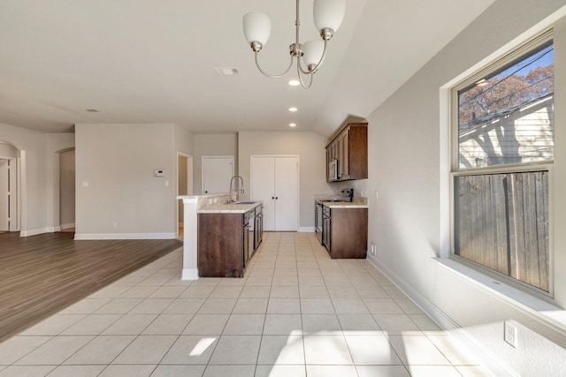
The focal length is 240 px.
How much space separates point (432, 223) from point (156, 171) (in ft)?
17.9

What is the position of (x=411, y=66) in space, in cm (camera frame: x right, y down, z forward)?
(127, -120, 239)

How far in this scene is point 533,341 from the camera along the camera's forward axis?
126cm

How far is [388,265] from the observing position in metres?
3.16

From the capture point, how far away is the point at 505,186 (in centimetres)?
157

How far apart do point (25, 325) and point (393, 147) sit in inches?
161

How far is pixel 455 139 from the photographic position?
204 cm

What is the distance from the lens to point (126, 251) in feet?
14.8

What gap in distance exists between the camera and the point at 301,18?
6.81 ft

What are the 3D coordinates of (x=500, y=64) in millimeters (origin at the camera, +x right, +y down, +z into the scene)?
(1433, -817, 1601)

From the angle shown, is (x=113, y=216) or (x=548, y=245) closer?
(x=548, y=245)

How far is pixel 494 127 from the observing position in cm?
167

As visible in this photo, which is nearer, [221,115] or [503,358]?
[503,358]

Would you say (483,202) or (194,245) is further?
(194,245)

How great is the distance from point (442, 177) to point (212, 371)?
7.47 feet

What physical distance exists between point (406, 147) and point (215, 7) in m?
2.29

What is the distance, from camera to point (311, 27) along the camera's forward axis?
2.22 meters

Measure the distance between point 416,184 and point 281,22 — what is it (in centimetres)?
202

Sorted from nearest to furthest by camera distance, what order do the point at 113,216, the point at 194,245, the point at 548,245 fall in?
the point at 548,245, the point at 194,245, the point at 113,216

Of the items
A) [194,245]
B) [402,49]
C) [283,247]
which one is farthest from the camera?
[283,247]

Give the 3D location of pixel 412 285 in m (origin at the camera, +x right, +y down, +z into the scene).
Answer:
(1.35, 1.02, 2.53)

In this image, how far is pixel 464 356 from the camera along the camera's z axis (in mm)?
1672

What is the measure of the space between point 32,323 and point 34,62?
281cm
